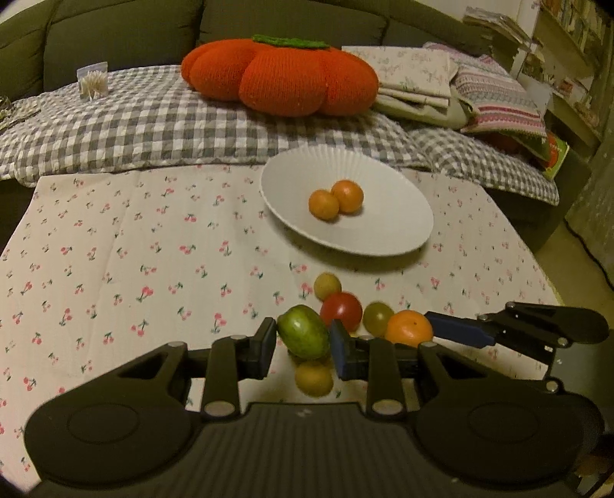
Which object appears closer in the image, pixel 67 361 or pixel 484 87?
pixel 67 361

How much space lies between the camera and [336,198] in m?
0.33

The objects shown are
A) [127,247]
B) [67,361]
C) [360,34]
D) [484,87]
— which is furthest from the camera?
[360,34]

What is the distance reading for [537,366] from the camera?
24.1 cm

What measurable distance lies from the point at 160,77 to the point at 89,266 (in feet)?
1.80

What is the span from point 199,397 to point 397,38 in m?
1.09

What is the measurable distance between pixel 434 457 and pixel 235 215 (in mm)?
308

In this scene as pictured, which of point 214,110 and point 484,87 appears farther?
point 484,87

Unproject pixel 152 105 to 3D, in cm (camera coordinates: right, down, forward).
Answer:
(-24.3, -24.5, 36.4)

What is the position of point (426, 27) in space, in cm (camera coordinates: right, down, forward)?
(45.3, -85.0, 72.3)

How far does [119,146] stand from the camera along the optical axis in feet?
1.09

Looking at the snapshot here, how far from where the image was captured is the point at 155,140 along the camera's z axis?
348 mm

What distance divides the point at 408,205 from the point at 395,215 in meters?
0.02

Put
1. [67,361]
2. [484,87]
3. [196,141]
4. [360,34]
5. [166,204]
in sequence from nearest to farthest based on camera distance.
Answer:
[67,361]
[166,204]
[196,141]
[484,87]
[360,34]

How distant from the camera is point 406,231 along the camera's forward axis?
32.1 cm

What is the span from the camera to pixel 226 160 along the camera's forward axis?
37.9cm

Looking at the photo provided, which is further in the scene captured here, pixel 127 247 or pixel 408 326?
pixel 127 247

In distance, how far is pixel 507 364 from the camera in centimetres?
24.1

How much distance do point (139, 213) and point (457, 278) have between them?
39.7 cm

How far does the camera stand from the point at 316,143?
0.42 meters

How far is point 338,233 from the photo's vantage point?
321mm

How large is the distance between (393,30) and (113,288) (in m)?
1.06

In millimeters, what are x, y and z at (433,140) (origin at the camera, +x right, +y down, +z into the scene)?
(291, -263, 554)
